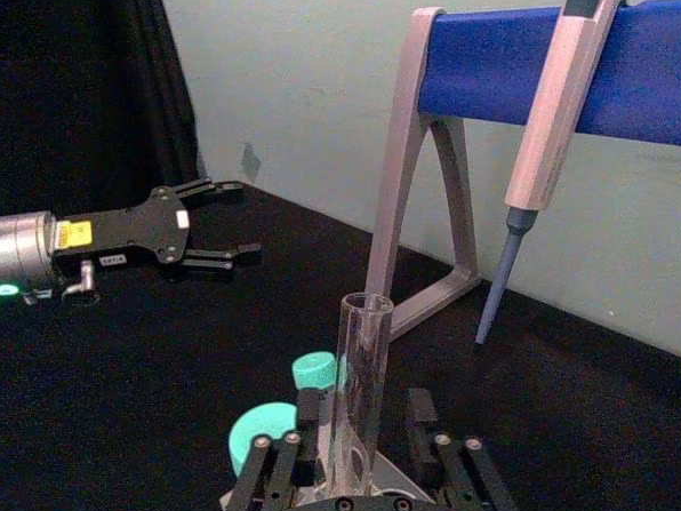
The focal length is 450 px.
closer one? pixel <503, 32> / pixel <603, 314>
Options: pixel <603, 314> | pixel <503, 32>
pixel <503, 32>
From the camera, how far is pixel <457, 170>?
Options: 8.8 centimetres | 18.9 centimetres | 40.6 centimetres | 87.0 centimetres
40.6 centimetres
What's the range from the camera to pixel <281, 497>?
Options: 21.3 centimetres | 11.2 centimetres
11.2 centimetres
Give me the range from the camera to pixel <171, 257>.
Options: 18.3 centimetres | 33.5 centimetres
33.5 centimetres
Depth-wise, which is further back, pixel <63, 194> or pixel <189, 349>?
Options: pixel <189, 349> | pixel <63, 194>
pixel <63, 194>
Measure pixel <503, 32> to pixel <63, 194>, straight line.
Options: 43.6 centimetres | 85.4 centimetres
85.4 centimetres
